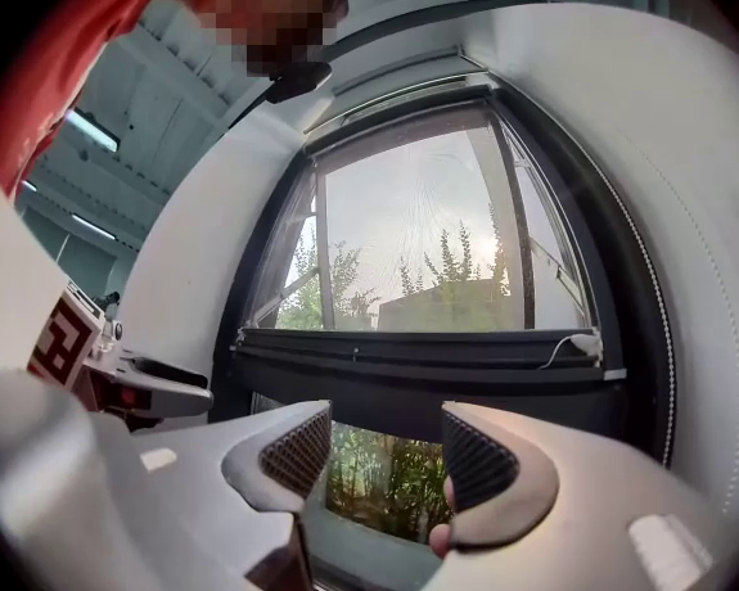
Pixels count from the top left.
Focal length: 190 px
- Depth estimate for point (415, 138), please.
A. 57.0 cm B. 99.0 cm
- A. 57.0 cm
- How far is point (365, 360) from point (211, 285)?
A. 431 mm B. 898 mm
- A. 431 mm
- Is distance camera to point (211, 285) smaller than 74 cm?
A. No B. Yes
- B. Yes
